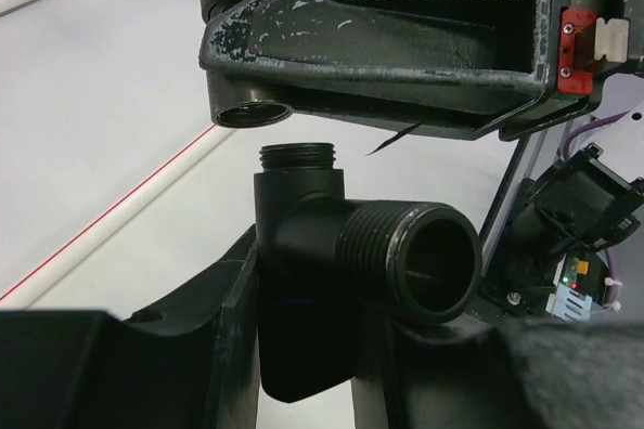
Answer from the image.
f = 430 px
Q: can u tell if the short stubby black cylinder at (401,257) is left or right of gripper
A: Right
